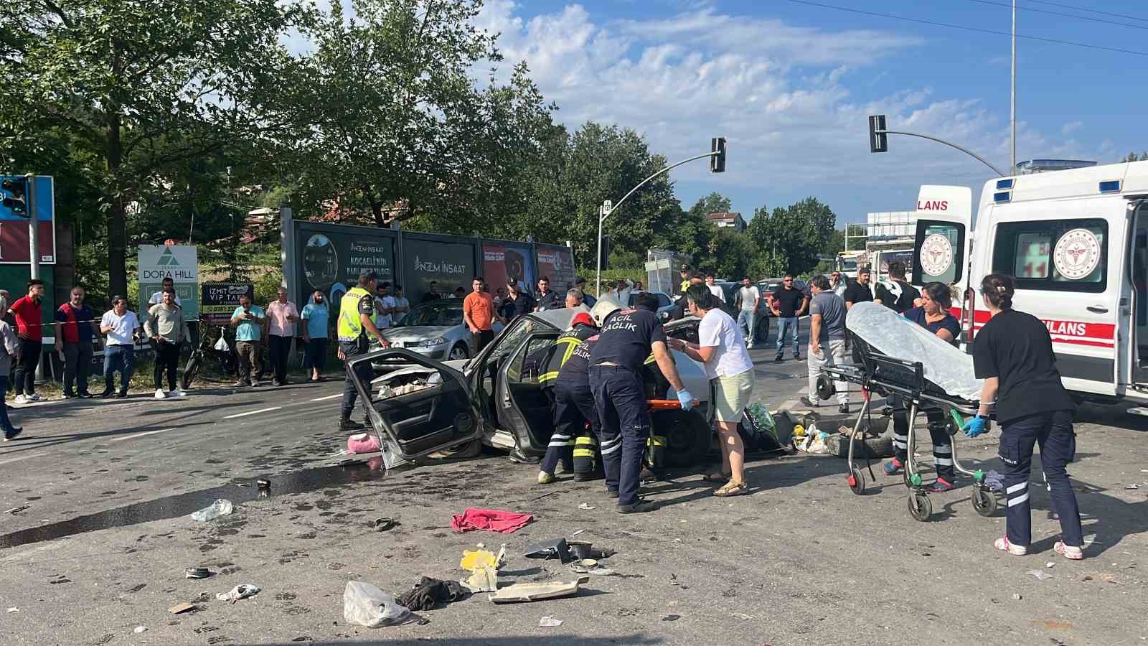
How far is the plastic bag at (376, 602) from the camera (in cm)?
435.5
